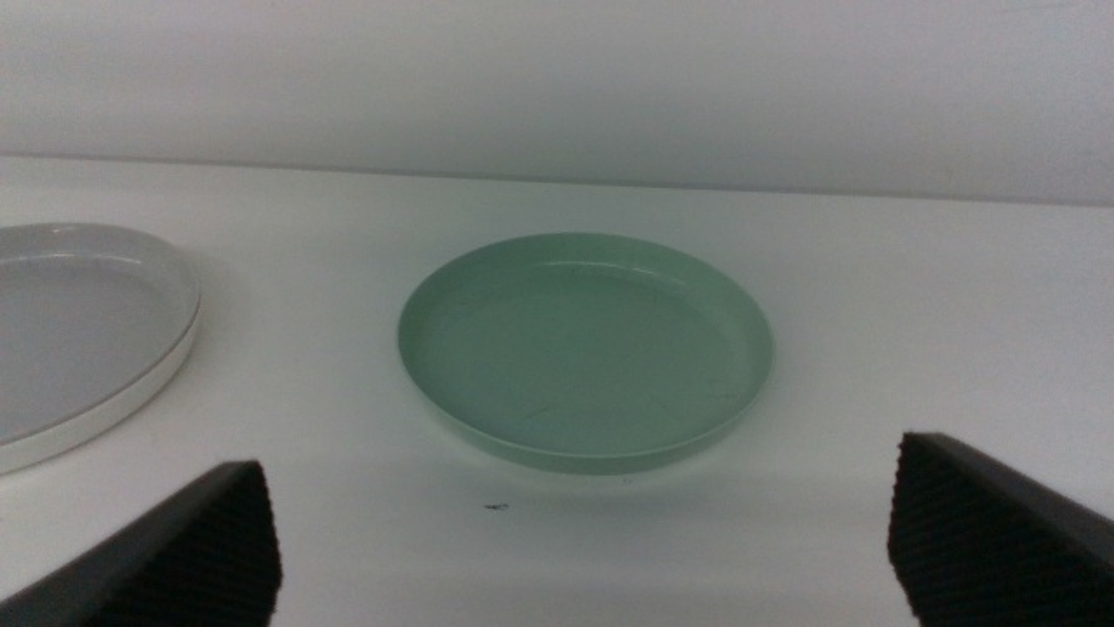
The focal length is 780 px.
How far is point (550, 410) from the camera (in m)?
0.375
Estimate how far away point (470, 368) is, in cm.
39.6
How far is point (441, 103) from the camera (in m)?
0.602
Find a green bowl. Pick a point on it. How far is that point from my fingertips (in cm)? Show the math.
Where the fingertips would meet: at (594, 529), depth ~ 11.9 cm
Green bowl: at (583, 349), depth ~ 41.5 cm
Forward = object depth - fingertip depth = 41.5 - 11.9 = 29.6 cm
Right of the fingertips ~ 1.3 cm
Down from the fingertips ~ -1.5 cm
Straight-line distance = sqrt(forward**2 + right**2 + down**2) = sqrt(29.6**2 + 1.3**2 + (-1.5)**2) = 29.7 cm
